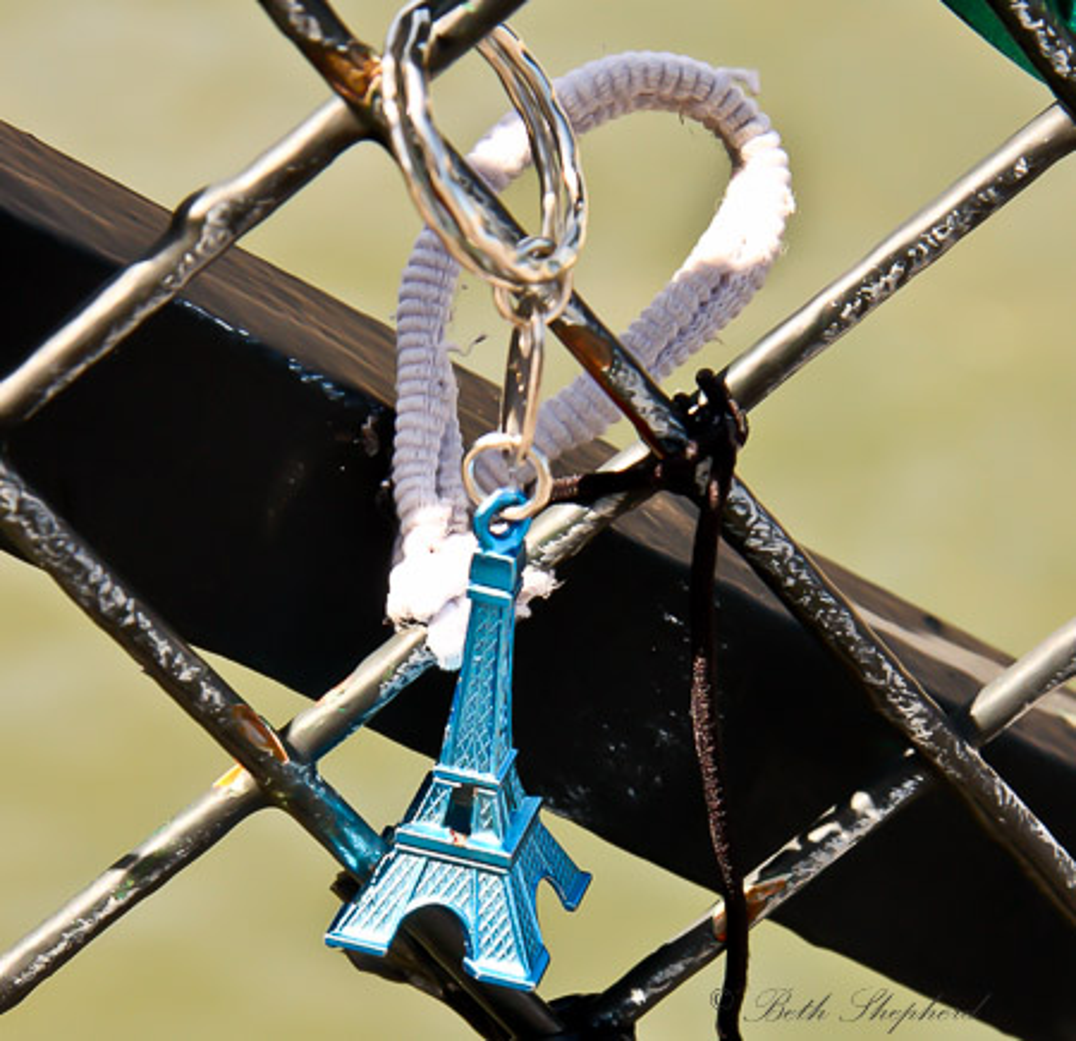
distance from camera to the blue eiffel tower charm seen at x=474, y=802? approximately 23.5 cm
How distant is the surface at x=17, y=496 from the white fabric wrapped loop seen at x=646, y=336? approximately 5.9 cm
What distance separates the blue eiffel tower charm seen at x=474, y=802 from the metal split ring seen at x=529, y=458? approximately 2.9 cm
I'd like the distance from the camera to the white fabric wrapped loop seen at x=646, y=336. approximately 26.0 cm
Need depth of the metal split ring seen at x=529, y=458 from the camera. approximately 22.8 cm
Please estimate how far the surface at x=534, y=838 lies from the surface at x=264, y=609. approximately 3.7 cm
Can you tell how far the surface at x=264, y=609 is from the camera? approximately 26.2 cm
